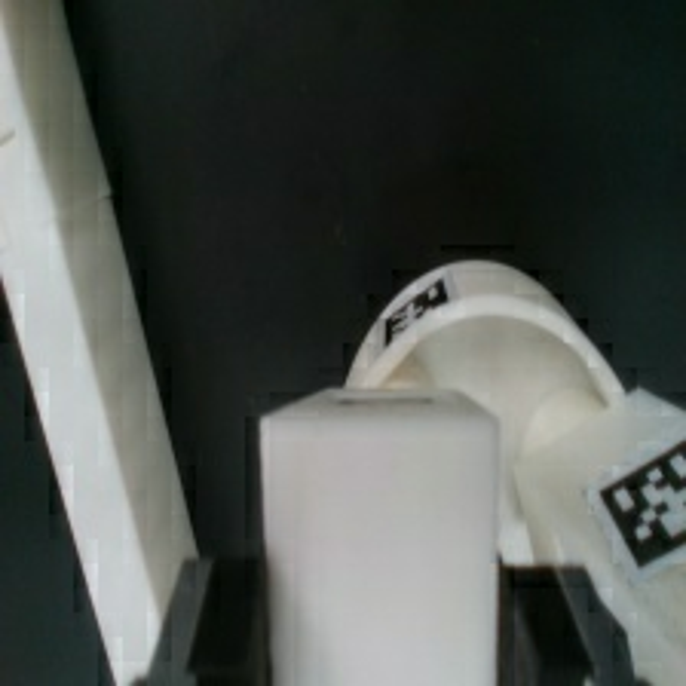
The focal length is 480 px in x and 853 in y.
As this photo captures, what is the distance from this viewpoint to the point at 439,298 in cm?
12.3

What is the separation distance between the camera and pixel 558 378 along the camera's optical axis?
156 mm

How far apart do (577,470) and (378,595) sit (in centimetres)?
8.2

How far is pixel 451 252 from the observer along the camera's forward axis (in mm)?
162

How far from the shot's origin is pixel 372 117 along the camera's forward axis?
158 mm

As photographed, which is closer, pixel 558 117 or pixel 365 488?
pixel 365 488

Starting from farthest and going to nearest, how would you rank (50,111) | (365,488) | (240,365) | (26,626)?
(26,626) > (240,365) > (50,111) > (365,488)

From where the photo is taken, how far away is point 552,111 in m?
0.153

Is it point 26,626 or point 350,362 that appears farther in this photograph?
point 26,626

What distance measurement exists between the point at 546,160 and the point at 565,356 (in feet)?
0.117

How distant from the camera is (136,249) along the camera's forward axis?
17.1 centimetres

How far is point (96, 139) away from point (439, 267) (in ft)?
0.388

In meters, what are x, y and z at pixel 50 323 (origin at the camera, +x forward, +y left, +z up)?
(0.144, 0.088, 0.002)

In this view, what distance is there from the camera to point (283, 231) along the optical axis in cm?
16.6

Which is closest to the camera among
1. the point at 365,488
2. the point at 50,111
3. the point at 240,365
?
the point at 365,488

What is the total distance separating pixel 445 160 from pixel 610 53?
5.3 cm

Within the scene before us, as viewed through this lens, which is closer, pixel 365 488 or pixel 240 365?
pixel 365 488

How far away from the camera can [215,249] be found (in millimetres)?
168

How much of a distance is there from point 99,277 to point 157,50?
0.150 feet

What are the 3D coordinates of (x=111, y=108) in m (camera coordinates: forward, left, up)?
(0.164, 0.079, 0.043)

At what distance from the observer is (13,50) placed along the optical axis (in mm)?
135

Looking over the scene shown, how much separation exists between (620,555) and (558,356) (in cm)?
5.5

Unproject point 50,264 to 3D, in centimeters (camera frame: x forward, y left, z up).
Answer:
(14.1, 8.7, 1.2)
